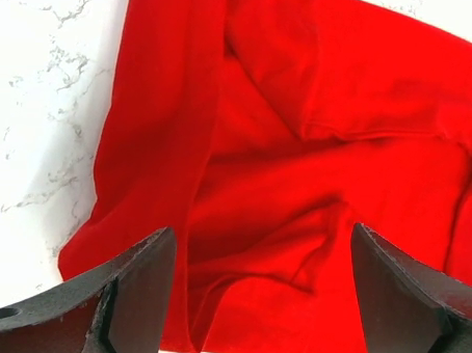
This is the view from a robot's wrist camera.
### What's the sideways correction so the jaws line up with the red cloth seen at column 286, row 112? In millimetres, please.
15 millimetres to the right

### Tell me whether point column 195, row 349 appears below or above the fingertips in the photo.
below

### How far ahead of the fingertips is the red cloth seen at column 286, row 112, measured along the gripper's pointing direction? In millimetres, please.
116 millimetres

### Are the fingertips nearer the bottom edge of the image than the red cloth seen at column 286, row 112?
yes

